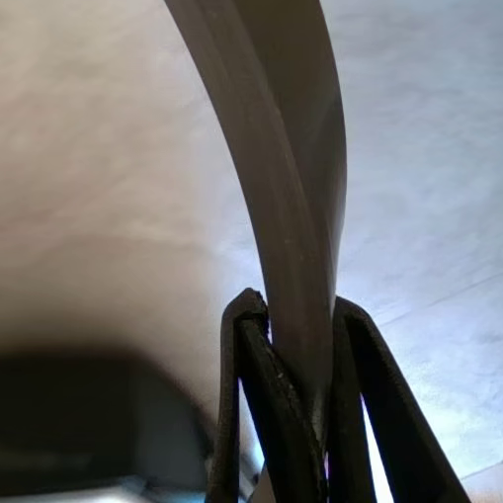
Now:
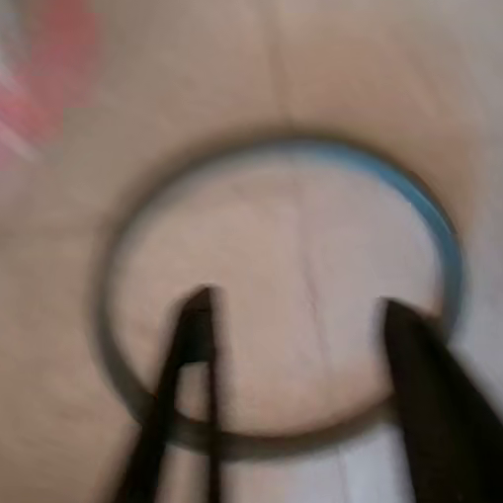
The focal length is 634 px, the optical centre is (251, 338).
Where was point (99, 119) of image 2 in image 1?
out of view
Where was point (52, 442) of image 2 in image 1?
out of view
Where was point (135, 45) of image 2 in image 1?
out of view
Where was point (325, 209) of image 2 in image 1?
out of view
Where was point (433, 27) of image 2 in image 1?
out of view
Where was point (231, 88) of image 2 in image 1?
out of view
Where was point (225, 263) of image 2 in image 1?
out of view
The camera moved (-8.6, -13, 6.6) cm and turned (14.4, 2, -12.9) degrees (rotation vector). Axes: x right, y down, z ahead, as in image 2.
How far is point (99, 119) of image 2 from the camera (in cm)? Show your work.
Same point in image 1: out of view, so can't triangulate
Depth by eye ≈ 35.4 cm
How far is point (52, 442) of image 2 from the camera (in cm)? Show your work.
Same point in image 1: out of view, so can't triangulate
Depth by eye ≈ 48.0 cm
